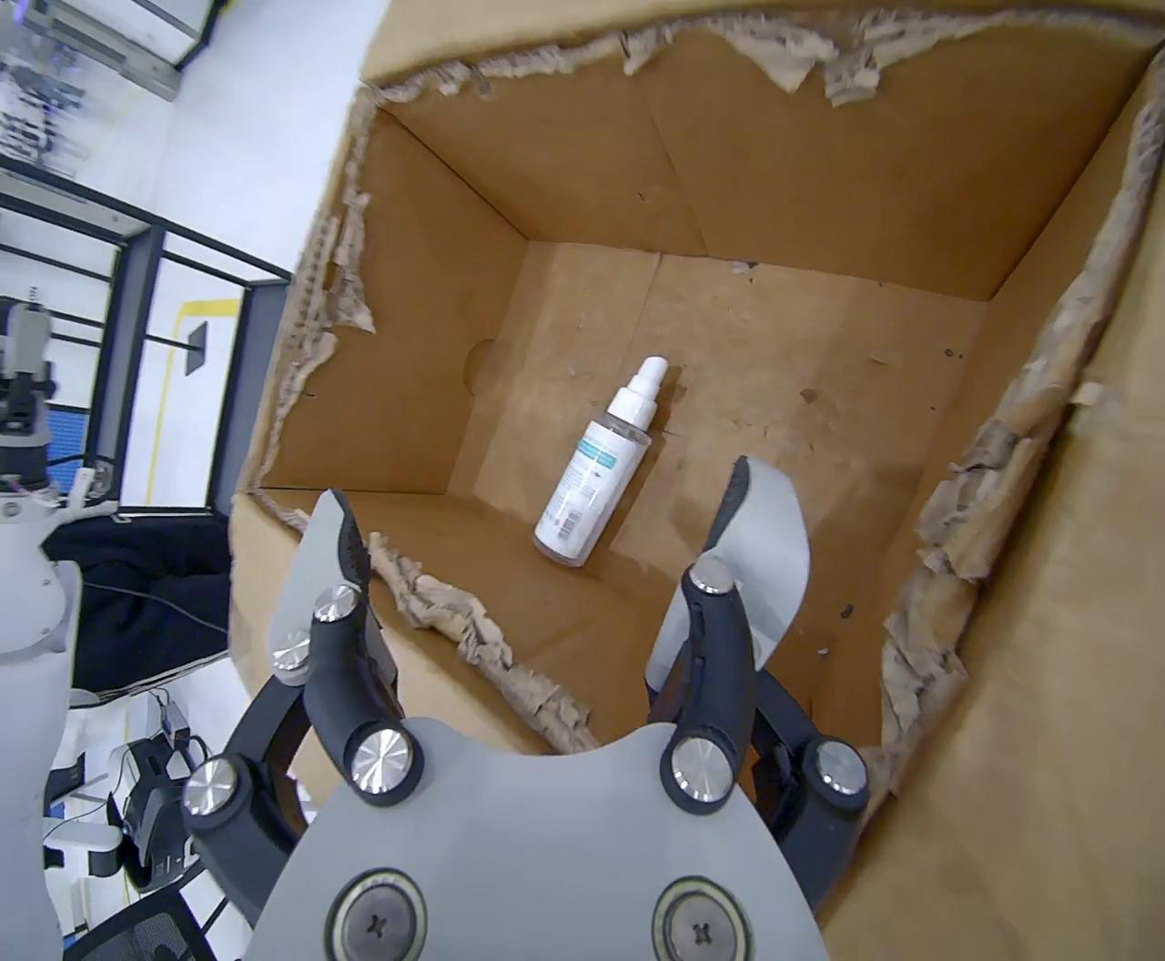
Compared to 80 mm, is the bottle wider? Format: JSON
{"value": false}
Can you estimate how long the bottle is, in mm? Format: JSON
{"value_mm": 141}
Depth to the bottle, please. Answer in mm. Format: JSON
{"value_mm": 262}
